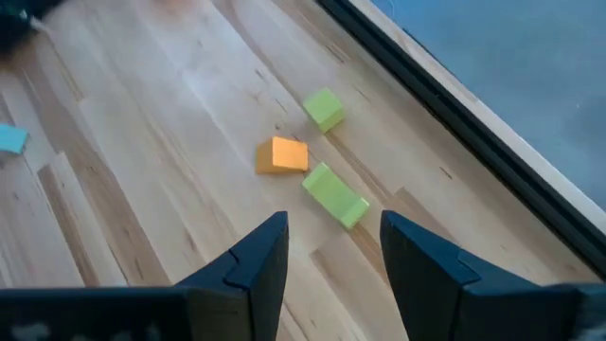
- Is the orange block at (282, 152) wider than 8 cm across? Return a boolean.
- false
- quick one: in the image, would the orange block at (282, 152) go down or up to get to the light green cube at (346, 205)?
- down
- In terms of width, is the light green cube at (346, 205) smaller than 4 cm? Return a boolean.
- true
